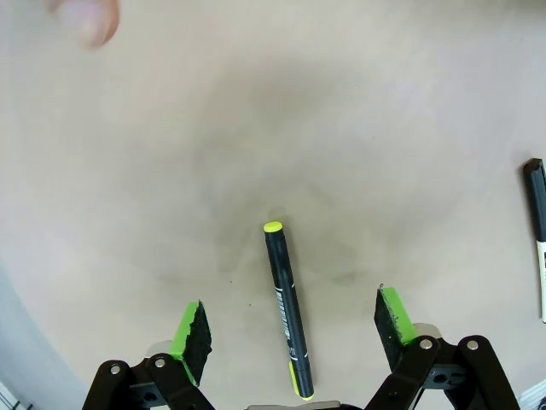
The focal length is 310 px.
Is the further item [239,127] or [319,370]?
[319,370]

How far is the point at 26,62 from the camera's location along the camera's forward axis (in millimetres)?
136

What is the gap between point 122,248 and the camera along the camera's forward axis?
0.168 metres

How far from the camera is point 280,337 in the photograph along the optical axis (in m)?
0.178

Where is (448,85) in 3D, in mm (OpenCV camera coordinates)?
(85, -59, 124)

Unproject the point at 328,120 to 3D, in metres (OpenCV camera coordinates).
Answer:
(0.026, -0.040, 0.136)

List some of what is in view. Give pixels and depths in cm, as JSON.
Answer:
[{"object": "pen", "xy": [285, 312], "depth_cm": 16.2}]

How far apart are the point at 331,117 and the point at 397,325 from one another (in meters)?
0.093

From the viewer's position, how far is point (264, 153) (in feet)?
0.471

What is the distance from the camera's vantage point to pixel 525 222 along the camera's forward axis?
0.462 feet

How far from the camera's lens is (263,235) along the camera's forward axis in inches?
6.18

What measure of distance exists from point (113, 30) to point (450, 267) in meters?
0.226

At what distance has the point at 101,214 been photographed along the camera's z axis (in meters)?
0.163

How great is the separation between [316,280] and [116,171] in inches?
4.87

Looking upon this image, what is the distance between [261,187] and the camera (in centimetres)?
14.9

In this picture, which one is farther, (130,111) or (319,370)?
(319,370)

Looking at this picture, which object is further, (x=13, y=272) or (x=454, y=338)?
(x=13, y=272)

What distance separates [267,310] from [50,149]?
0.537 ft
